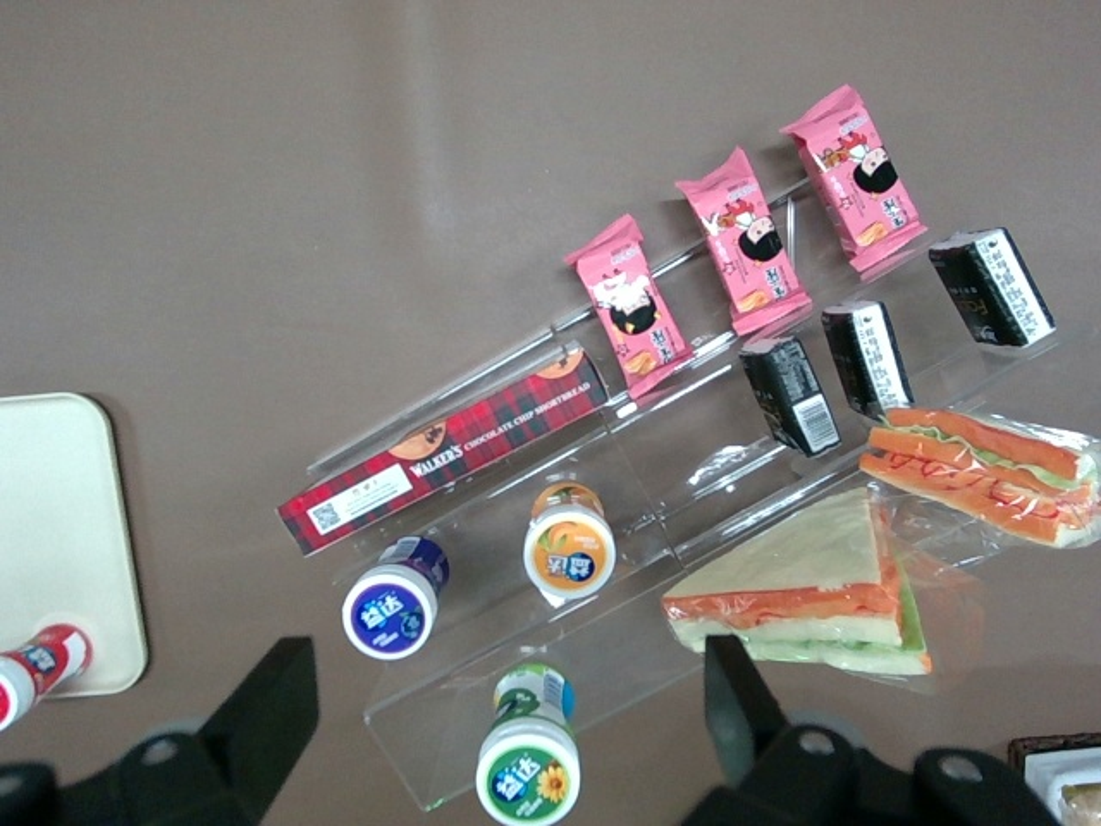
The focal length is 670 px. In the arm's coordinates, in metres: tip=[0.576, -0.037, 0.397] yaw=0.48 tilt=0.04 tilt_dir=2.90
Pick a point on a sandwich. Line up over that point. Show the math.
Sandwich: at (1022, 477)
Going straight down, the gripper lands at: (562, 429)
Offset right in the image ≈ 0.230 m
Offset up in the image ≈ 0.000 m
Image right, in the arm's axes = (cos(yaw), sin(yaw)) = (cos(0.48), sin(0.48)) = (0.887, 0.462)
Image up, in the arm's axes = (-sin(yaw), cos(yaw)) = (-0.462, 0.887)
Move = offset right · image right + offset up · image up = 0.230 · (0.887, 0.462) + 0.000 · (-0.462, 0.887) = (0.204, 0.106) m
New position = tip + move = (0.576, -0.037) + (0.204, 0.106) = (0.780, 0.069) m
Distance to move = √(0.204² + 0.106²) = 0.230 m
Lined up before the move (within 0.02 m)? 0.230 ≥ 0.02, so no
